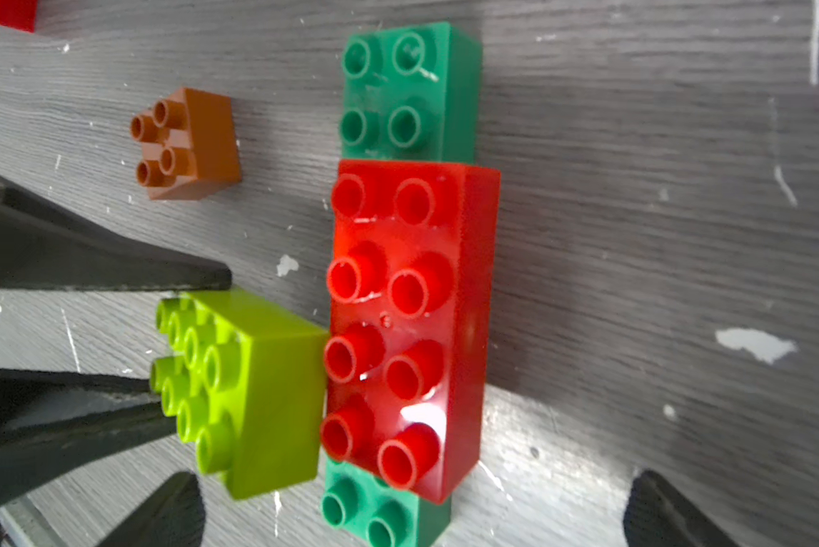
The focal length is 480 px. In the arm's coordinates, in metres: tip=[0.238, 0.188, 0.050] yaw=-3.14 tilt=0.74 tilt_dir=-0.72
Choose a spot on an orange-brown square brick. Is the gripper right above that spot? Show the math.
Orange-brown square brick: at (189, 143)
Spot straight below the gripper: (450, 473)
Offset right in the image ≈ -0.114 m
Offset up in the image ≈ 0.075 m
Image right, in the arm's axes = (cos(yaw), sin(yaw)) = (cos(-3.14), sin(-3.14)) = (-1.000, -0.002)
Image up, in the arm's axes = (-sin(yaw), cos(yaw)) = (0.002, -1.000)
Move = offset right · image right + offset up · image up = -0.114 · (-1.000, -0.002) + 0.075 · (0.002, -1.000) = (0.114, -0.075) m
New position = tip + move = (0.238, 0.188) + (0.114, -0.075) = (0.352, 0.113) m
Distance to move = √(0.114² + (-0.075)²) = 0.136 m
Lined up (within 0.02 m)? 0.136 ≥ 0.02, so no
